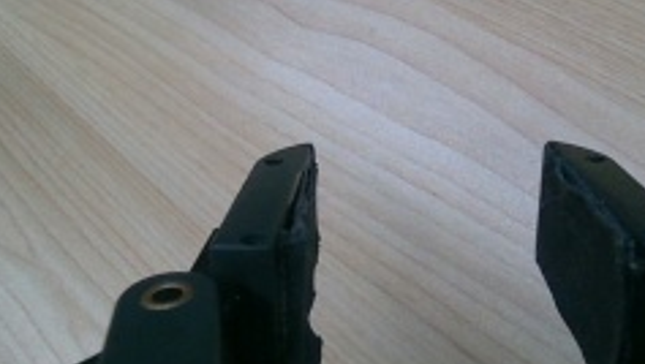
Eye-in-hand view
**Question:** Distance of the surface at 589,362 from the lens?
[a] 0.36 m [b] 0.04 m [c] 0.08 m [d] 0.17 m
**Answer:** c

**Question:** the surface at 278,194 vs the surface at 529,42, which is further away
[a] the surface at 278,194 [b] the surface at 529,42
**Answer:** b

**Question:** I want to know how far the surface at 47,256 is from the camera.
[a] 0.18 m [b] 0.32 m
**Answer:** a

**Question:** Compute the norm of the vector from the surface at 572,245 to the surface at 28,270.
[a] 0.15 m [b] 0.31 m [c] 0.63 m
**Answer:** a

